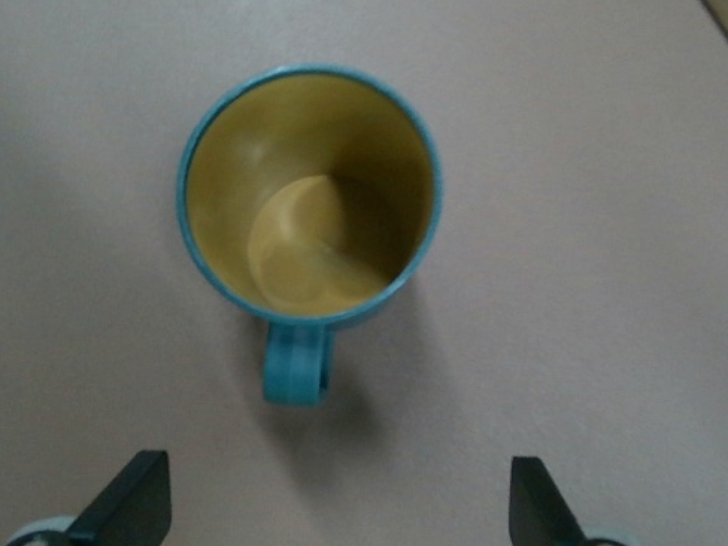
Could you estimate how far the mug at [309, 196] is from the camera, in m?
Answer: 0.273 m
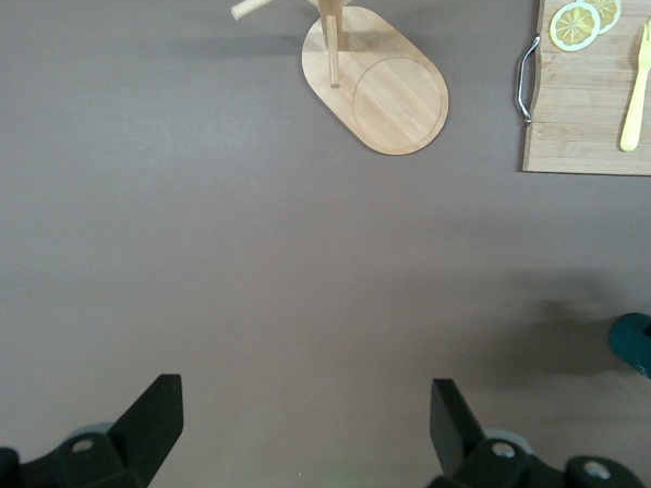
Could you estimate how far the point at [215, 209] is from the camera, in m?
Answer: 0.609 m
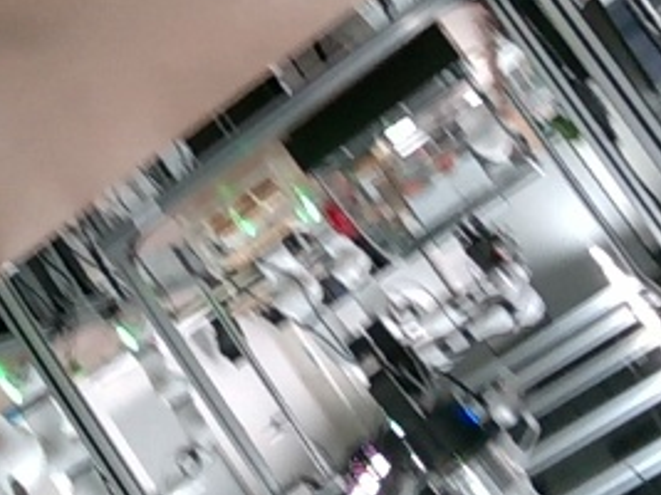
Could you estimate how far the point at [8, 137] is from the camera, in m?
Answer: 1.218 m
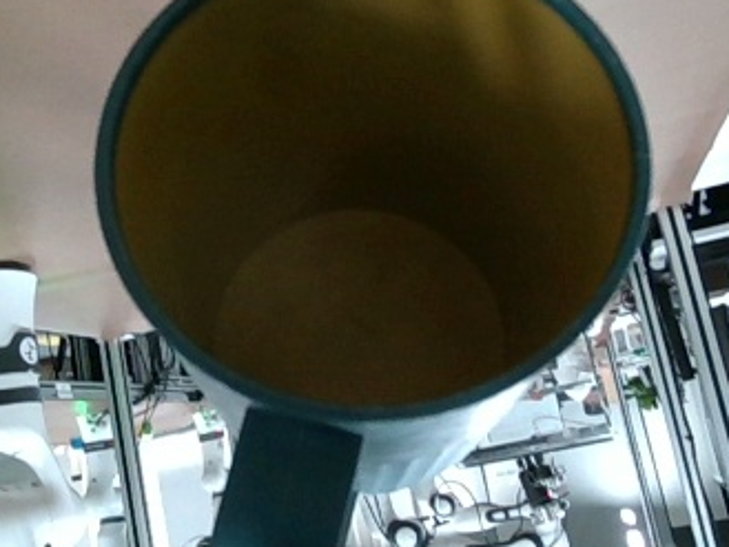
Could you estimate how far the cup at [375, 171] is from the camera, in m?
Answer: 0.182 m
